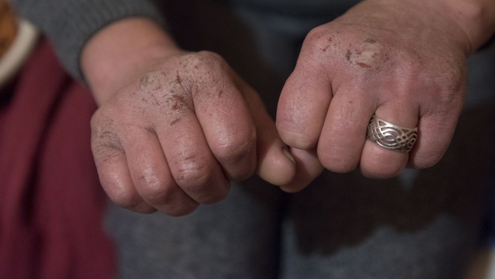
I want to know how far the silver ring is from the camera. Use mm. 261 millimeters
